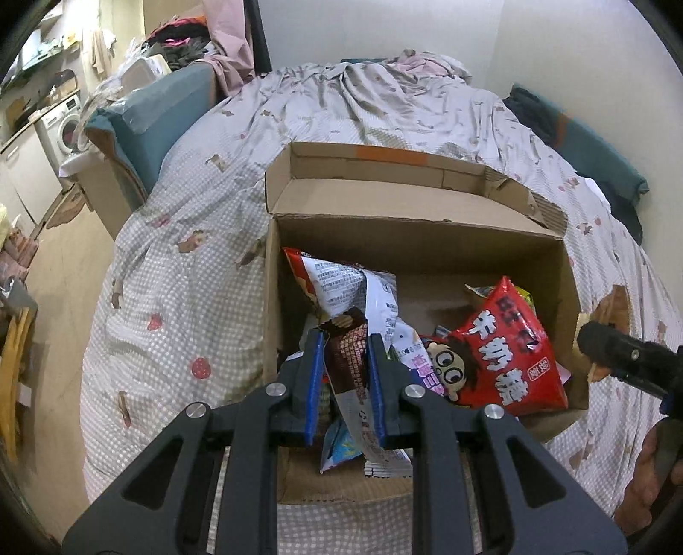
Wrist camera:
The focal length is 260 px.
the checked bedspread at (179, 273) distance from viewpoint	28.3 cm
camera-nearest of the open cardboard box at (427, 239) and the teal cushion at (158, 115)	the open cardboard box
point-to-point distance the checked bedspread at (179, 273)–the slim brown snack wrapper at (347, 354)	27.1 cm
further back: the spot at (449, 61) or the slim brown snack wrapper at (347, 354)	the spot at (449, 61)
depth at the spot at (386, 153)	31.4 cm
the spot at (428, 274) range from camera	27.1 cm
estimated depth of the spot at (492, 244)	20.9 cm
